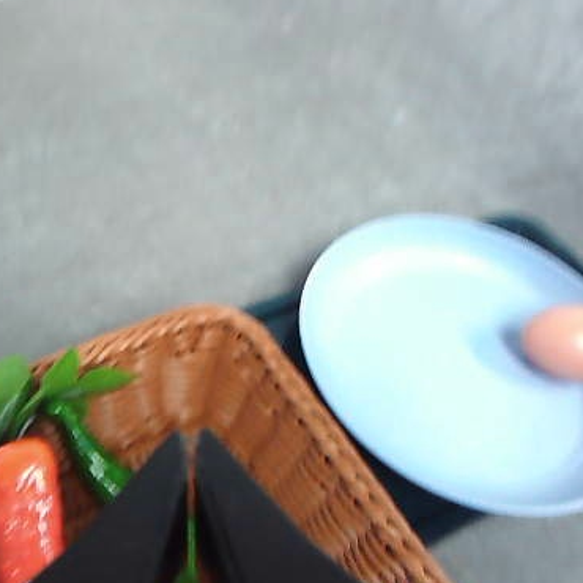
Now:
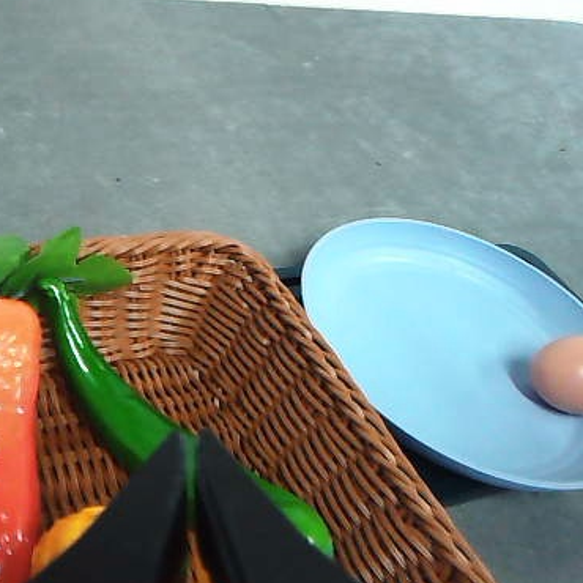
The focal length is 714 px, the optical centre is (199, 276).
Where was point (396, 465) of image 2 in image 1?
[401, 542]
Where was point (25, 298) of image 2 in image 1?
[36, 426]
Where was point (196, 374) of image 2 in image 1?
hidden
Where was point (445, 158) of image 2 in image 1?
[439, 113]
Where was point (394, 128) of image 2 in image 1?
[384, 87]
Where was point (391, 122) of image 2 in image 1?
[380, 79]
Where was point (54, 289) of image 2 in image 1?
[61, 411]
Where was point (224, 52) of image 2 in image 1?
[198, 31]
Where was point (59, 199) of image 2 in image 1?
[55, 257]
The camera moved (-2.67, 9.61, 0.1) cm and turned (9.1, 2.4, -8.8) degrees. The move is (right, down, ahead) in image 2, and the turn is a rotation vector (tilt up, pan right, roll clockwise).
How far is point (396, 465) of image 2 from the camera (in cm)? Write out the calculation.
Match in image 1: (401, 542)
Lens distortion: small
Without the rotation = (401, 542) rotated by (-9.1, -2.4, 8.8) degrees = (329, 705)
Disparity in y = 705 − 465 = 240 px
Pixels from centre = 705 − 276 = 429 px
Depth = (focal length × move down − pixels from centre × move ahead) ÷ disparity = (714 × 9.61 − 429 × 0.1) ÷ 240 = (6861.54 − 42.9) ÷ 240 = 6818.64 ÷ 240 = 28.4 cm
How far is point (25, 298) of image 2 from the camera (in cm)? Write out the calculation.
Match in image 1: (36, 426)
Lens distortion: small
Without the rotation = (36, 426) rotated by (-9.1, -2.4, 8.8) degrees = (-35, 520)
Disparity in y = 520 − 298 = 222 px
Pixels from centre = 520 − 276 = 244 px
Depth = (focal length × move down − pixels from centre × move ahead) ÷ disparity = (714 × 9.61 − 244 × 0.1) ÷ 222 = (6861.54 − 24.4) ÷ 222 = 6837.14 ÷ 222 = 30.8 cm
